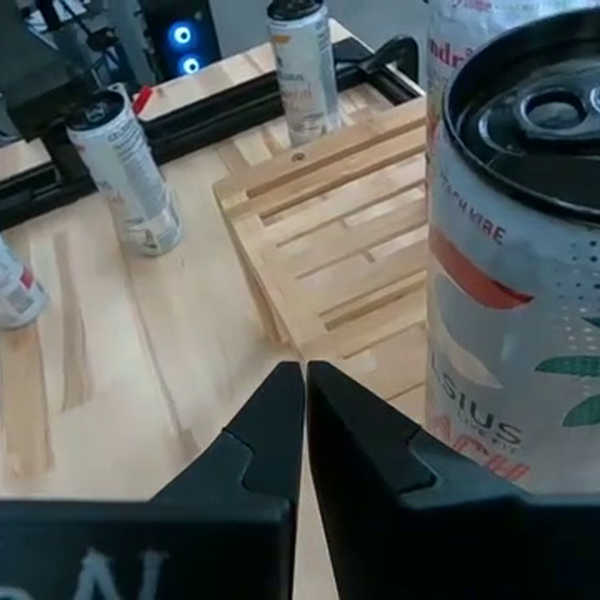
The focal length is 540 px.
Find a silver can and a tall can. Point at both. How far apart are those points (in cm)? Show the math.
Silver can: pixel (299, 24), depth ≈ 48.1 cm
Tall can: pixel (105, 132), depth ≈ 43.9 cm
Gap across the image ≈ 19.4 cm
Depth gap = 48.1 − 43.9 = 4.2 cm
Straight-line distance = √(gap across the image² + depth gap²) = √(19.4² + 4.2²) = 19.8 cm
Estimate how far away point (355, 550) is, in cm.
7.2
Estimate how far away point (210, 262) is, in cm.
53.1
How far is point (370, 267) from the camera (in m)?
0.266
